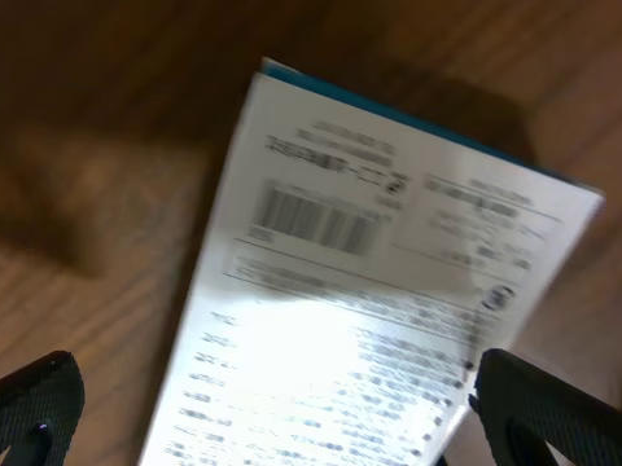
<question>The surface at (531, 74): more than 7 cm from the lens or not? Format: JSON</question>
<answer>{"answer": true}</answer>
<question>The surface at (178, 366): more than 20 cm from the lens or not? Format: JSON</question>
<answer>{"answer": false}</answer>
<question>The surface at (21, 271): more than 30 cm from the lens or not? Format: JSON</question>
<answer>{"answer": false}</answer>
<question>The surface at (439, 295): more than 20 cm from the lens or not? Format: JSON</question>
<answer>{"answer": false}</answer>
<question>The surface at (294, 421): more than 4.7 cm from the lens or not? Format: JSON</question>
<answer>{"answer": true}</answer>
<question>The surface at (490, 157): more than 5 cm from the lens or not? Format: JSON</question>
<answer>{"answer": true}</answer>
